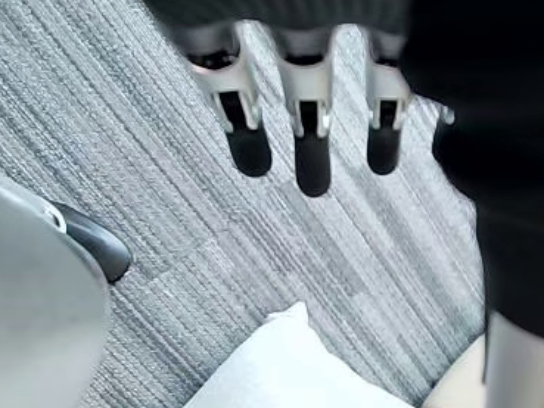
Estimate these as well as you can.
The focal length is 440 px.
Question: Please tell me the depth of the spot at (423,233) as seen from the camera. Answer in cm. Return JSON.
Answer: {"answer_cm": 71.2}

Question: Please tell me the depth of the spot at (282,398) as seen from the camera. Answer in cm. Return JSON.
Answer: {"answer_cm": 46.1}

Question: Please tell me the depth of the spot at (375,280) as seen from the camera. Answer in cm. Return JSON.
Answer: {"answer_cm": 67.0}

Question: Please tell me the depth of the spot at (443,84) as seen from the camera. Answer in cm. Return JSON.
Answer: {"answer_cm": 6.5}

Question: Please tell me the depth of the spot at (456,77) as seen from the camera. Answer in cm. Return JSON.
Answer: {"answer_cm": 6.2}

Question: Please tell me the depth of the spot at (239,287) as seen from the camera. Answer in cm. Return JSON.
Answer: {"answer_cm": 60.3}

